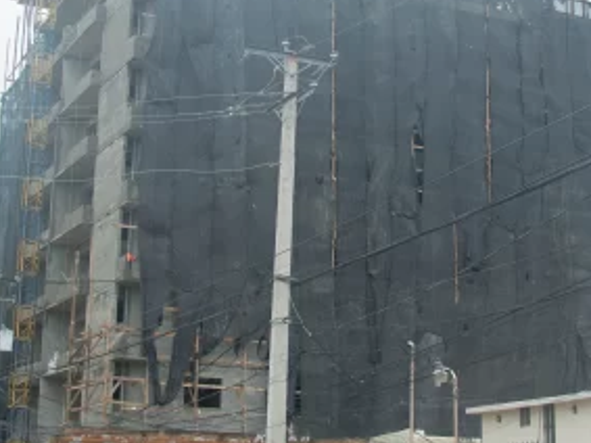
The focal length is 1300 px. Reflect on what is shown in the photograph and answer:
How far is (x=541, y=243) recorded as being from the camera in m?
53.8

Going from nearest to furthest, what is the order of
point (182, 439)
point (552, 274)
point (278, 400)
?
1. point (278, 400)
2. point (182, 439)
3. point (552, 274)

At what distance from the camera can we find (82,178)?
182ft

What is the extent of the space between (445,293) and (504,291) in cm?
282

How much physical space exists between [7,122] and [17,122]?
1.72m

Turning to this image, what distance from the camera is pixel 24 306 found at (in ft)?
185

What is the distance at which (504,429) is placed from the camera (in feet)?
123

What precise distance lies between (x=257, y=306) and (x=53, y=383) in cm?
1105

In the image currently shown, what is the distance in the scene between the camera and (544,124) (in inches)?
2187

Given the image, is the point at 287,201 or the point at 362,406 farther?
the point at 362,406

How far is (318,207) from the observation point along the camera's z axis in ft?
163

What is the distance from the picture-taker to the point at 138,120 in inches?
1889

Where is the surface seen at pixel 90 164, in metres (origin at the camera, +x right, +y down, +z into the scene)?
(-8.61, -2.43, 54.81)

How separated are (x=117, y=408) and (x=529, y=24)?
2420cm

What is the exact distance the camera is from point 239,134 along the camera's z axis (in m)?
49.1

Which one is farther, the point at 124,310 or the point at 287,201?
the point at 124,310

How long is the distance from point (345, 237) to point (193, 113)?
7.61 metres

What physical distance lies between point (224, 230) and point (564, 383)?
49.4 ft

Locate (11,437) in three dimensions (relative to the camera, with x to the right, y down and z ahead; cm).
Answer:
(-1189, 902, 5515)

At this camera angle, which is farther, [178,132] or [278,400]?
[178,132]

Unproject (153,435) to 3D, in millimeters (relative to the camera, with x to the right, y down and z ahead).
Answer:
(-4934, 7422, 45746)

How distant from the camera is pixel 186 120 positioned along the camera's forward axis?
1897 inches

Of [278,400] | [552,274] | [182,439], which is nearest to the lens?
[278,400]
